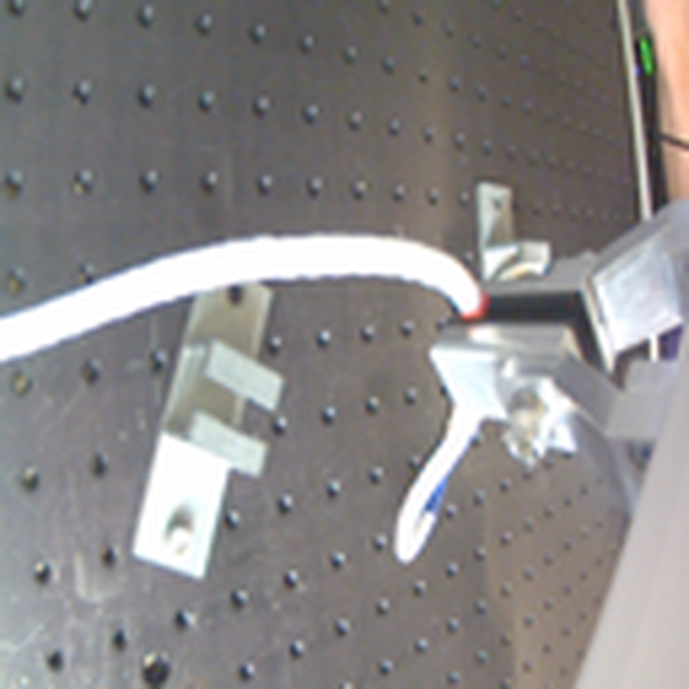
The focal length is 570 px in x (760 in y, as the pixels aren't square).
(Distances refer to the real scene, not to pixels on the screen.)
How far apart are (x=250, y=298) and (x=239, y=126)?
5.2 cm

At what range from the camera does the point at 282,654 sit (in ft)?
0.727

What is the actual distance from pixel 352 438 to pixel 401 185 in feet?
0.307

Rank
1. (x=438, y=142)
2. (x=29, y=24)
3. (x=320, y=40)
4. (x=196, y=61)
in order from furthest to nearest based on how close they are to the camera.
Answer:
(x=438, y=142)
(x=320, y=40)
(x=196, y=61)
(x=29, y=24)

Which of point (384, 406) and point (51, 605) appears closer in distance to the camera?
point (51, 605)

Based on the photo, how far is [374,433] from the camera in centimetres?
25.3

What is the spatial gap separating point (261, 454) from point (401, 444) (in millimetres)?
94

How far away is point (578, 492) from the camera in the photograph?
369 mm

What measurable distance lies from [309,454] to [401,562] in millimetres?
68

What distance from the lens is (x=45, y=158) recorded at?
169 mm

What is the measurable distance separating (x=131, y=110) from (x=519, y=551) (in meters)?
0.278

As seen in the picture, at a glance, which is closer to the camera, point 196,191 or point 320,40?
point 196,191

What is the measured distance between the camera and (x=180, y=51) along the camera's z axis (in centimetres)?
19.9

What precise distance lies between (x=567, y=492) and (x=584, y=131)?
0.651 ft

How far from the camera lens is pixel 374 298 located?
0.836ft

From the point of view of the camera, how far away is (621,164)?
42.7 cm

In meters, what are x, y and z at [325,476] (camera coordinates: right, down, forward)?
(-0.006, 0.042, 0.237)

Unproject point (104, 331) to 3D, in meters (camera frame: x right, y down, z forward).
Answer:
(-0.080, -0.003, 0.182)

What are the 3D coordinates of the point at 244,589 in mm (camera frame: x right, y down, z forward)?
(-37, 72, 212)

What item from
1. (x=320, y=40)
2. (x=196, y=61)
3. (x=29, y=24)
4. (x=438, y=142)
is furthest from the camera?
(x=438, y=142)

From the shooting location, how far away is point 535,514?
0.334 m

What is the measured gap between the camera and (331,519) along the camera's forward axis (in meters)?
0.238

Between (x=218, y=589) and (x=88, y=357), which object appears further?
(x=218, y=589)
